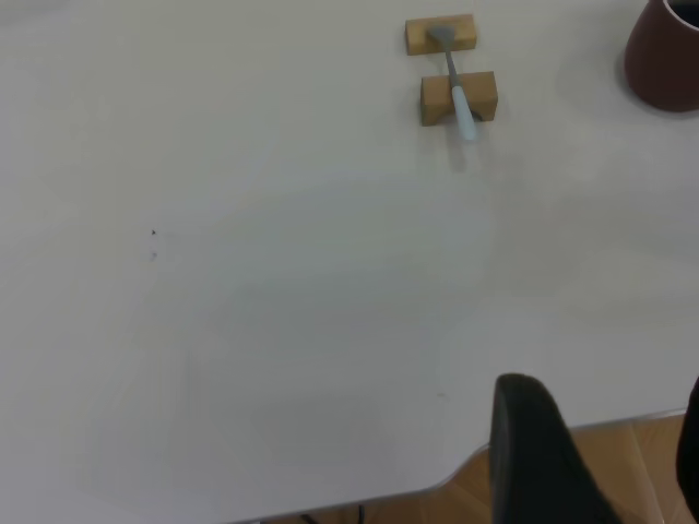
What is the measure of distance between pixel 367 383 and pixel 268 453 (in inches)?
3.28

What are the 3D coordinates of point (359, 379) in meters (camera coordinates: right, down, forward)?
(0.002, 0.078, 0.477)

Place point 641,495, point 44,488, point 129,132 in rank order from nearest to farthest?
point 44,488
point 129,132
point 641,495

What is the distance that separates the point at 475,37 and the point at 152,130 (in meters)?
0.296

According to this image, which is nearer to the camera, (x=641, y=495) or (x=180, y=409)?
(x=180, y=409)

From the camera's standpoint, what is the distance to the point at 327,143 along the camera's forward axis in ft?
1.868

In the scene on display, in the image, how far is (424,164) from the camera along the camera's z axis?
0.555 m

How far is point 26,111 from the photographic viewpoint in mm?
601

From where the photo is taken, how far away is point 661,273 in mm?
501

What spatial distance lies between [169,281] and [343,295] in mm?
136

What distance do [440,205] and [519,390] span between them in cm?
43.0

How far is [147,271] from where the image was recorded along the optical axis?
20.64 inches

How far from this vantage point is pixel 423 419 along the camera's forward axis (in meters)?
0.462

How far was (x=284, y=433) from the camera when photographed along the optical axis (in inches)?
18.25

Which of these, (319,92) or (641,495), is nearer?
(319,92)

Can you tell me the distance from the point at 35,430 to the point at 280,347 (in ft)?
0.586

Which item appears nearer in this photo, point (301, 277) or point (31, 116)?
point (301, 277)

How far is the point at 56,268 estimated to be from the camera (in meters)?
0.530

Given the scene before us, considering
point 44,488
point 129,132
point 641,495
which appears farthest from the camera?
point 641,495

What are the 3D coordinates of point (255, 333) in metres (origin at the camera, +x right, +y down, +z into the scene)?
(-0.076, 0.047, 0.497)

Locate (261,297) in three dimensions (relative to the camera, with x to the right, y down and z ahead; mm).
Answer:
(-73, 21, 510)

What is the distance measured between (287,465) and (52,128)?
36.4cm

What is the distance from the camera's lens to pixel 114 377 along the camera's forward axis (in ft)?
1.601
